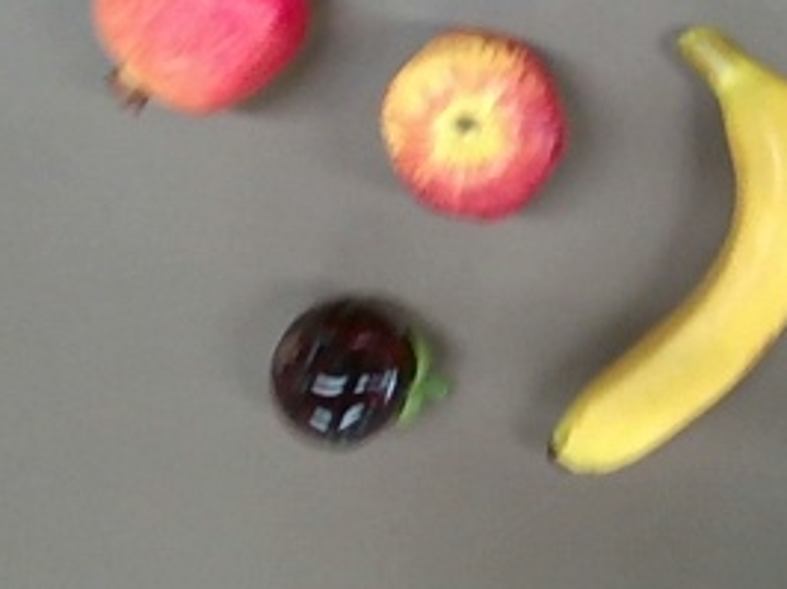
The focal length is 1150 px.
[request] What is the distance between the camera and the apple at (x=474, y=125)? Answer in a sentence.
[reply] Along the camera's viewing axis, the apple at (x=474, y=125) is 420 mm out.
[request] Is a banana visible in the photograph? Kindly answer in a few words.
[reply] Yes, a banana is visible.
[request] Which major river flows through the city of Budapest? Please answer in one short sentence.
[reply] The Danube flows through Budapest.
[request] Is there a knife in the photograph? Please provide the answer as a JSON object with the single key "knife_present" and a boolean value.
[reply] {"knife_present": false}
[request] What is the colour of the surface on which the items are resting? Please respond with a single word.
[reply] Grey
